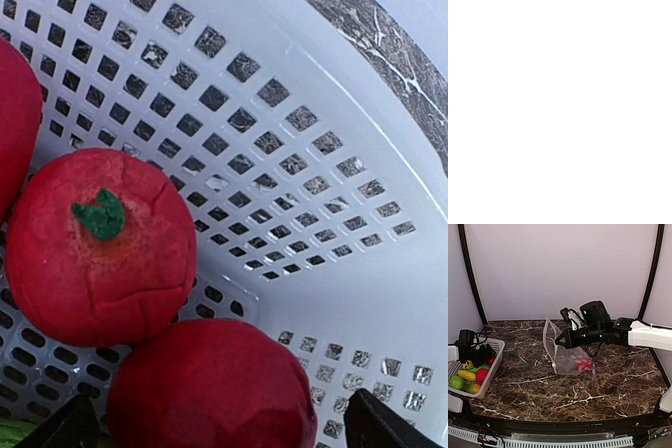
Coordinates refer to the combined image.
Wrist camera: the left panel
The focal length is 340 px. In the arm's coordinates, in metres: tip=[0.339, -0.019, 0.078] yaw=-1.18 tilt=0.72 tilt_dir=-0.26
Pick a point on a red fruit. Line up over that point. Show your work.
Red fruit: pixel (204, 382)
Going straight down, the gripper lands at: (222, 413)
Offset right in the picture ≈ -0.009 m
Offset up in the picture ≈ 0.013 m
Picture right, in the arm's axes = (cos(yaw), sin(yaw)) = (cos(-1.18), sin(-1.18)) = (0.381, -0.925)
Picture up, in the arm's axes = (-sin(yaw), cos(yaw)) = (0.925, 0.381)
Move = offset right · picture right + offset up · picture up = -0.009 · (0.381, -0.925) + 0.013 · (0.925, 0.381) = (0.009, 0.013) m
Target = tip + move = (0.339, -0.019) + (0.009, 0.013) = (0.348, -0.006) m
Distance to move = √(0.009² + 0.013²) = 0.016 m
Lined up before the move (within 0.02 m)? 0.016 < 0.02, so yes
